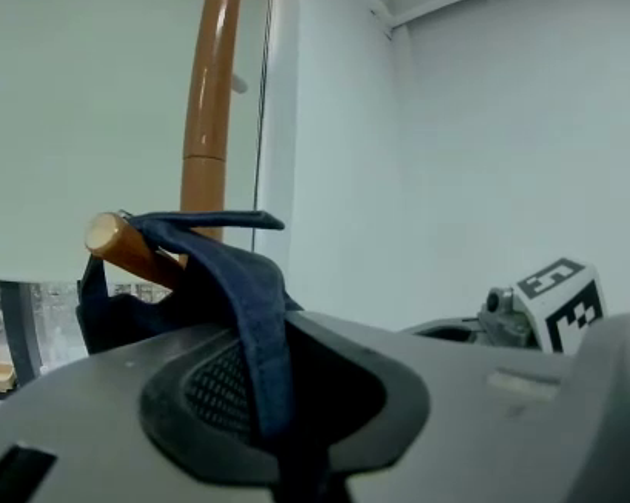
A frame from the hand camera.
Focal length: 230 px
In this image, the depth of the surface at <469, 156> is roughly 123.3 centimetres.
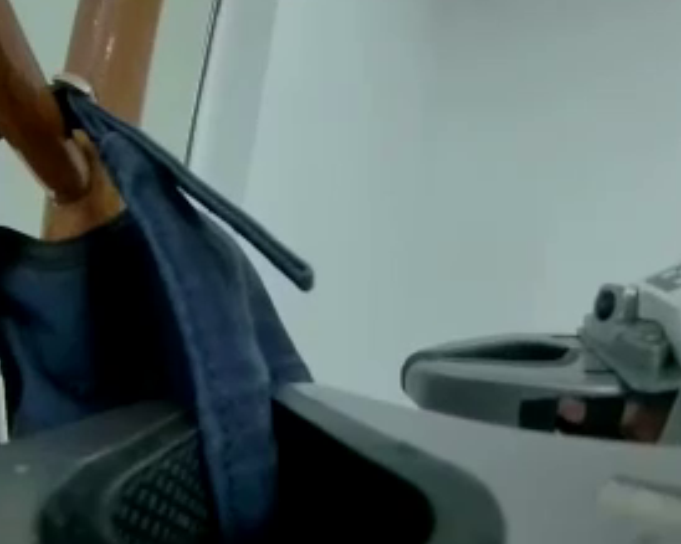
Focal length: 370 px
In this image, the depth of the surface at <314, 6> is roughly 79.7 centimetres.
